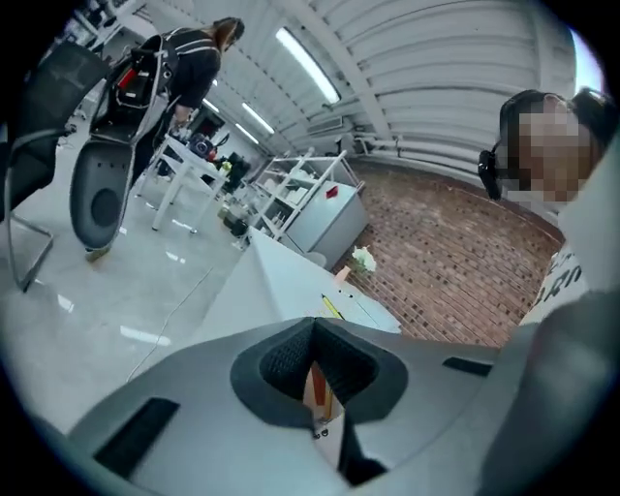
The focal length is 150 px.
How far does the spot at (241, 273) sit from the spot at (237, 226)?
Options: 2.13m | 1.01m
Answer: 2.13m
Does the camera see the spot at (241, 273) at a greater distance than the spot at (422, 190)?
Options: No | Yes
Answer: No
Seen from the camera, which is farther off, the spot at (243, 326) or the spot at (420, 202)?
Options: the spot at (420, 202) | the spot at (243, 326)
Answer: the spot at (420, 202)
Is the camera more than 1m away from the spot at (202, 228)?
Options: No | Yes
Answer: Yes
